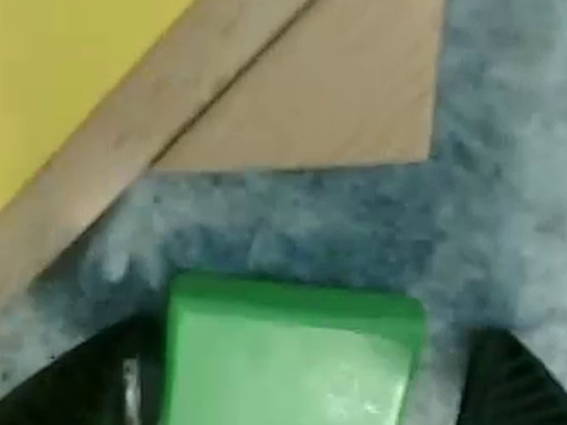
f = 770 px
[request] Looking at this photo, would you say point (229,0) is nearer to the camera than point (295,237)? Write 1 for yes and 0 for no.
[reply] 1
[request] Can you measure point (229,0) to point (559,184)? Measure in m. Reply in plain English.
[reply] I'd say 0.054 meters.
[request] In this image, is point (278,349) over 0.07 meters away from the camera? Write 1 for yes and 0 for no.
[reply] 1
